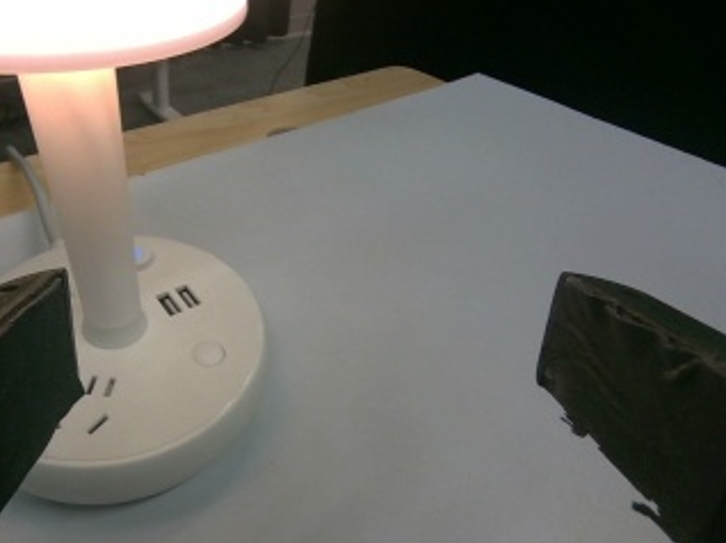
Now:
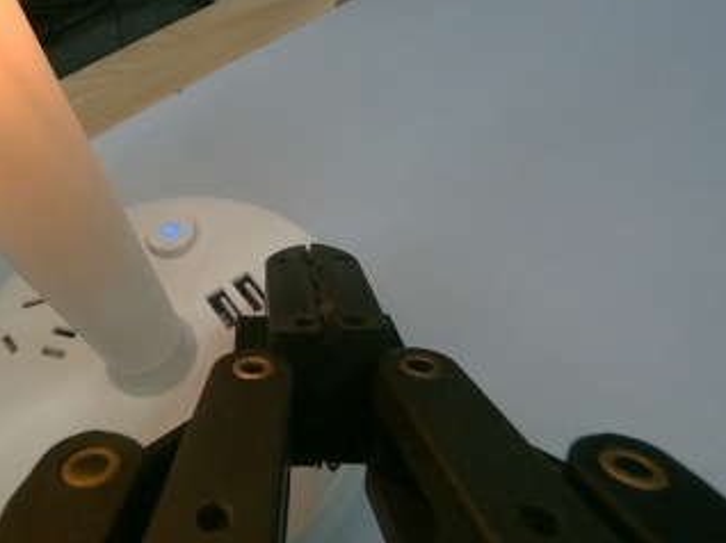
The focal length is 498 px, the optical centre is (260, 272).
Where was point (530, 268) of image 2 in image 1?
[376, 316]
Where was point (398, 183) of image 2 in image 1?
[296, 255]
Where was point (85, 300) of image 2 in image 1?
[97, 258]
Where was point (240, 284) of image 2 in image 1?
[180, 292]
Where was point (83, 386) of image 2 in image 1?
hidden
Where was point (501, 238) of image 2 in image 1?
[359, 296]
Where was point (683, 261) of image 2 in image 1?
[469, 321]
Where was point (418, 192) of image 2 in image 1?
[309, 262]
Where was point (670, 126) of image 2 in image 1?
[472, 244]
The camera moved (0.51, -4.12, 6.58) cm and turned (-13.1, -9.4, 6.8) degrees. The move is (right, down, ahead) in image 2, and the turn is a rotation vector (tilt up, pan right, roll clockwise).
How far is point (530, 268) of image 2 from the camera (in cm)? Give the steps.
Match in image 1: (376, 316)
Lens distortion: small
Corrected for the turn = (376, 316) rotated by (13.1, 9.4, -6.8) degrees = (466, 181)
Disparity in y = 181 - 268 = -87 px
Pixels from centre = 181 - 272 = -91 px
Depth = (focal length · move down - pixels from centre · move ahead) / disparity = (498 · (-4.12) - (-91) · 6.58) / (-87) = (-2051.76 - (-598.78)) / (-87) = -1452.98 / (-87) = 16.7 cm
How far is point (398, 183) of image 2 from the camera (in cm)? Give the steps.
Match in image 1: (296, 255)
Lens distortion: small
Corrected for the turn = (296, 255) rotated by (13.1, 9.4, -6.8) degrees = (373, 126)
Disparity in y = 126 - 183 = -57 px
Pixels from centre = 126 - 272 = -146 px
Depth = (focal length · move down - pixels from centre · move ahead) / disparity = (498 · (-4.12) - (-146) · 6.58) / (-57) = (-2051.76 - (-960.68)) / (-57) = -1091.08 / (-57) = 19.1 cm
